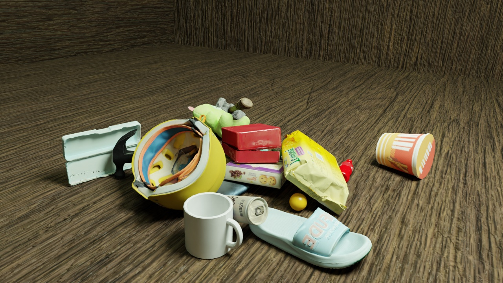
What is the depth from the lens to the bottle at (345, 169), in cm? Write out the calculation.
Edge pixels: (341, 163), (348, 180)
Physical size across the line of sight ≈ 5.2 cm
Size in the image = sqrt((348 - 341)^2 + (180 - 163)^2) = 18 px
Focal length ≈ 360 px
Depth = focal length * physical size / size in the image = 360 * 5.2 / 18 = 104.0 cm
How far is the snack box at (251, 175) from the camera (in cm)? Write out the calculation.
Edge pixels: (225, 174), (284, 174)
Physical size across the line of sight ≈ 15.3 cm
Size in the image = 284 - 225 = 59 px
Depth = focal length * physical size / size in the image = 360 * 15.3 / 59 = 93.4 cm
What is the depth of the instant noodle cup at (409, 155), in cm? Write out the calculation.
Edge pixels: (375, 155), (434, 155)
Physical size across the line of sight ≈ 16.7 cm
Size in the image = 434 - 375 = 59 px
Depth = focal length * physical size / size in the image = 360 * 16.7 / 59 = 101.9 cm
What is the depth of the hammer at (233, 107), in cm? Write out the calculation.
Edge pixels: (215, 105), (252, 105)
Physical size across the line of sight ≈ 13.0 cm
Size in the image = 252 - 215 = 37 px
Depth = focal length * physical size / size in the image = 360 * 13.0 / 37 = 126.5 cm
